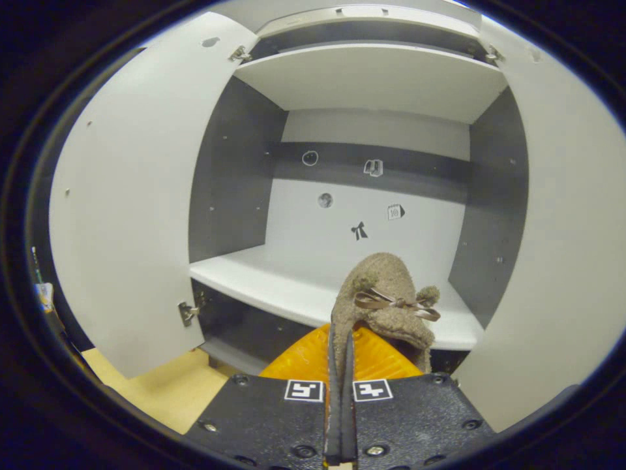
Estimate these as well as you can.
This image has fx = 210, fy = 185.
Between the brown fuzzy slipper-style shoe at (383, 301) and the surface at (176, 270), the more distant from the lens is the surface at (176, 270).
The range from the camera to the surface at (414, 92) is 0.296 metres.
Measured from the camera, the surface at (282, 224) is 0.555 metres away.
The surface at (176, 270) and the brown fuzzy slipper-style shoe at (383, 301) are 0.336 metres apart.
